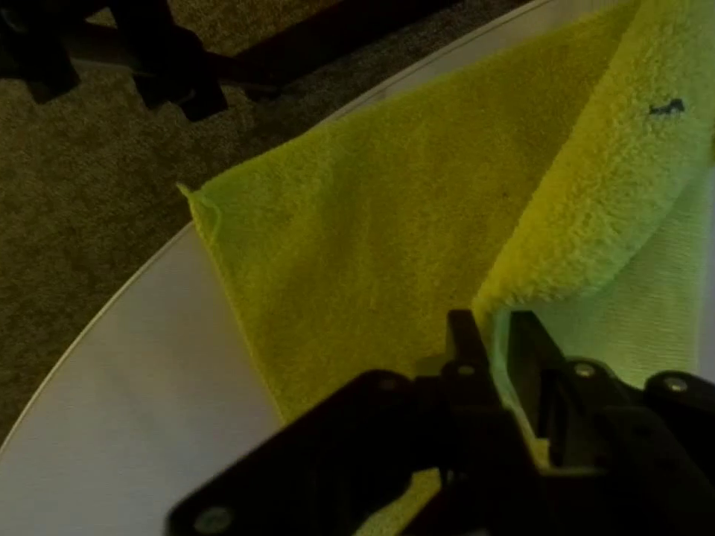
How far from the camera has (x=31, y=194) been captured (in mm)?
1207

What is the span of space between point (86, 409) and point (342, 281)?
0.17m

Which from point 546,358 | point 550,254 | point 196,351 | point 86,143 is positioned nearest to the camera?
point 546,358

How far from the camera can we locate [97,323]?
0.938 feet

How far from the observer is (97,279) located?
1.24 metres

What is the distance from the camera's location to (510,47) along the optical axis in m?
0.20

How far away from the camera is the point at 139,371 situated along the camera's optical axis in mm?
290

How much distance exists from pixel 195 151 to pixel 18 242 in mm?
489

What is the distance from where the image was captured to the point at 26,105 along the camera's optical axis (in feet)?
3.75

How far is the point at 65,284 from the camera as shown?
1.26m

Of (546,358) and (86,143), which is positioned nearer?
(546,358)

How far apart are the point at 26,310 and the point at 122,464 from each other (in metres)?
1.17

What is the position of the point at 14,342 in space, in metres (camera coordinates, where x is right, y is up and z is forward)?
(-0.797, -0.173, 1.335)

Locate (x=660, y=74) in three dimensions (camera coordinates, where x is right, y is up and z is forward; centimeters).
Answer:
(9.2, 5.9, 16.1)

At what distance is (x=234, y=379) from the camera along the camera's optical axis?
0.917 ft

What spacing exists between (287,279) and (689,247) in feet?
0.55

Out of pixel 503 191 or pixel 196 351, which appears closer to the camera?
pixel 503 191

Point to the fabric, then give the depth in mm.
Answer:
(377, 245), 237 mm
